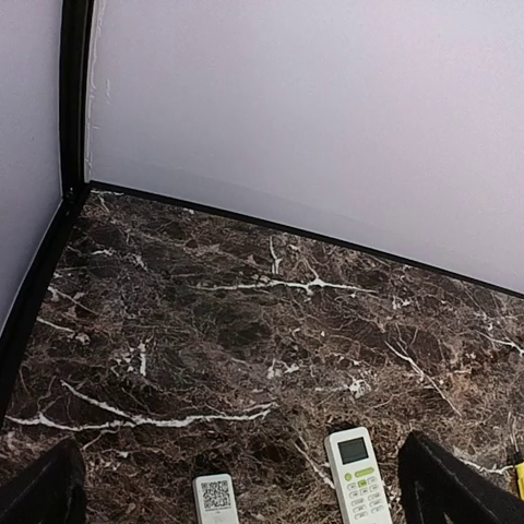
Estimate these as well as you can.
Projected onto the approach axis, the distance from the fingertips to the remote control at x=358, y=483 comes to 0.158 meters.
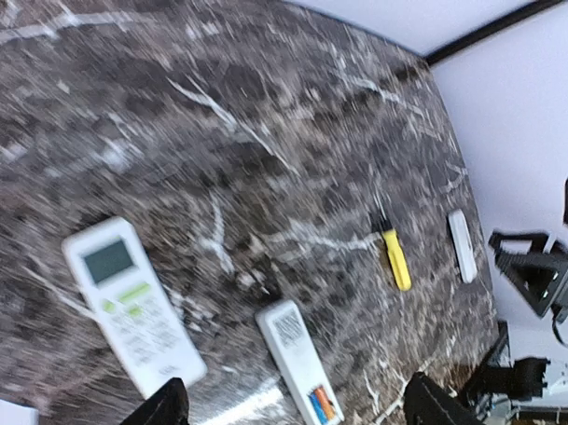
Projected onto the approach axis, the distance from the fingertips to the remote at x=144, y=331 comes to 0.097 meters.
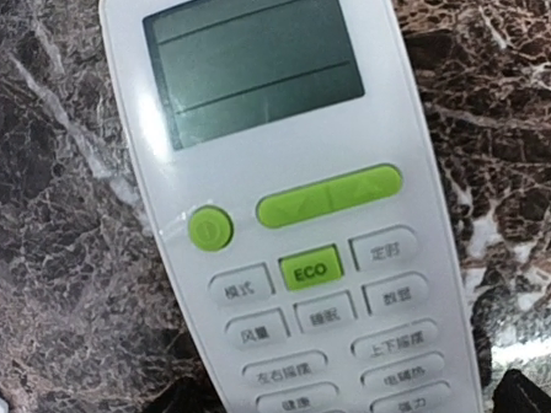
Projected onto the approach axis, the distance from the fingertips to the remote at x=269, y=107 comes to 0.009 meters.
